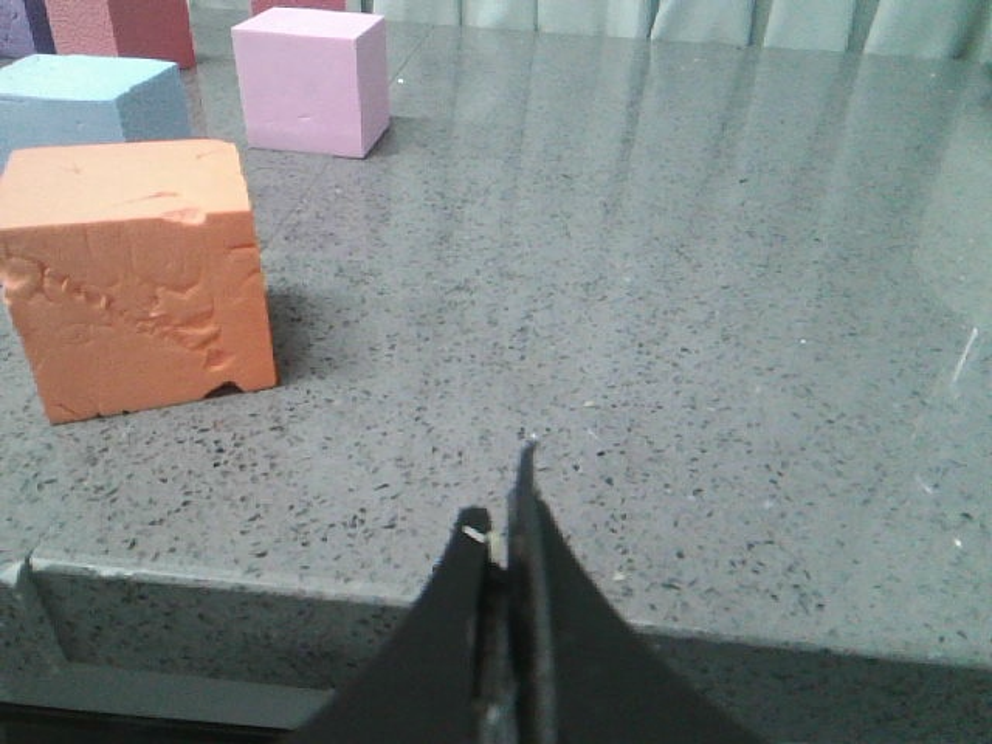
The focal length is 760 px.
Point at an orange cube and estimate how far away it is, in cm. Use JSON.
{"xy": [137, 275], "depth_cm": 20.4}
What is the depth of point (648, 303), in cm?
29.3
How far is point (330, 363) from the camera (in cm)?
25.0
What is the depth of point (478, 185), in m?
0.39
